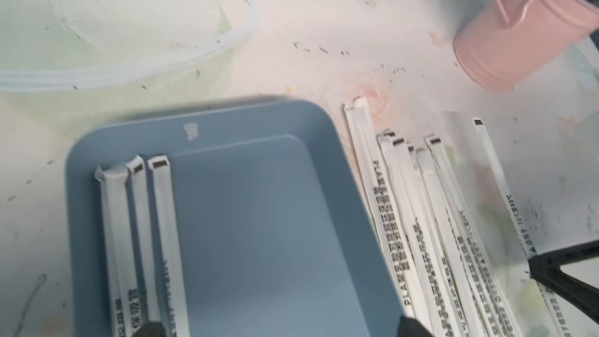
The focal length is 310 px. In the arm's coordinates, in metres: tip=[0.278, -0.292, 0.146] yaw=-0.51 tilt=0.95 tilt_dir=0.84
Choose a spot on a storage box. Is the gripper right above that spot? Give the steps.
Storage box: pixel (208, 117)
Going straight down, the gripper lands at: (220, 315)
Gap right in the image ≈ -0.022 m
Gap up in the image ≈ 0.119 m
Image right, in the arm's axes = (cos(yaw), sin(yaw)) = (cos(-0.51), sin(-0.51)) = (0.873, -0.488)
Image up, in the arm's axes = (-sin(yaw), cos(yaw)) = (0.488, 0.873)
Move = gap right · image right + gap up · image up = -0.022 · (0.873, -0.488) + 0.119 · (0.488, 0.873) = (0.039, 0.115) m
New position = tip + move = (0.278, -0.292) + (0.039, 0.115) = (0.317, -0.177) m
Length of the move = √(0.039² + 0.115²) = 0.121 m
Lined up (within 0.02 m)? 0.121 ≥ 0.02, so no
